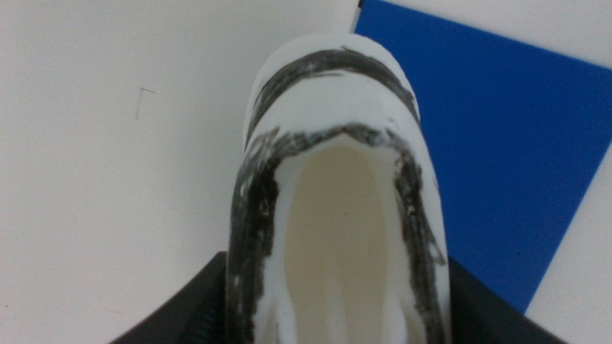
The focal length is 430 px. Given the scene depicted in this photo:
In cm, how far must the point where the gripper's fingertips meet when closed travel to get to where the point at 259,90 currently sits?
7.6

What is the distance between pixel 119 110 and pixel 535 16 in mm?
165

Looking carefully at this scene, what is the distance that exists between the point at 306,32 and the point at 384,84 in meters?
0.035

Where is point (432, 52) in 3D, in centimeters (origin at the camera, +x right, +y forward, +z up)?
(4.7, 15.2, 4.3)

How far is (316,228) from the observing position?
104 millimetres

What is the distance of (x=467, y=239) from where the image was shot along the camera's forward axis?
0.534 feet

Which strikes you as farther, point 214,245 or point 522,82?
point 214,245

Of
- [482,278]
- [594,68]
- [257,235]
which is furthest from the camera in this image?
[482,278]

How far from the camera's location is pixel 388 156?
0.100 m

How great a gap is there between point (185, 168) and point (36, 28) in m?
0.091

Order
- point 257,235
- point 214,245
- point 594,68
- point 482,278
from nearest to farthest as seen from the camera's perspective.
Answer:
point 257,235, point 594,68, point 482,278, point 214,245

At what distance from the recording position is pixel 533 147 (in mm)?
150

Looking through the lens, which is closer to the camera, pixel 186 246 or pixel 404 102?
pixel 404 102

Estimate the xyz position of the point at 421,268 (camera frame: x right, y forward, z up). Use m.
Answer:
(0.028, 0.100, -0.022)

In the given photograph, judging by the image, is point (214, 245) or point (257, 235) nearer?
point (257, 235)

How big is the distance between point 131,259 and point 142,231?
0.65 inches

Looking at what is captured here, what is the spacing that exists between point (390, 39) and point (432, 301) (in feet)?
0.313

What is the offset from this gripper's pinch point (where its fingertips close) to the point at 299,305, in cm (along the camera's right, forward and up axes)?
(-0.7, -2.0, 0.2)

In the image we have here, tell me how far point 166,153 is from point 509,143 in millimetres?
137

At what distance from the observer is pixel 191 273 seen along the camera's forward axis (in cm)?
20.1

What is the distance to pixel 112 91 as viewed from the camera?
0.189 metres

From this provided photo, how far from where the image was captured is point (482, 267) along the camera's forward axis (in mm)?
164

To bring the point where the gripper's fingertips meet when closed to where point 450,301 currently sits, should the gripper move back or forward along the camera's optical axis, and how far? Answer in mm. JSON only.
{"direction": "back", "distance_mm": 18}

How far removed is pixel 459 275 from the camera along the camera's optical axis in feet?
0.339

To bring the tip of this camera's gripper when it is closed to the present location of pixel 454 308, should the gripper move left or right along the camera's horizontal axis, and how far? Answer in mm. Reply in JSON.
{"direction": "right", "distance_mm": 28}

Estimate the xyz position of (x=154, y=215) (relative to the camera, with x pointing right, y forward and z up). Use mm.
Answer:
(-67, 199, -19)

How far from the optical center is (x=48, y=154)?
206 mm
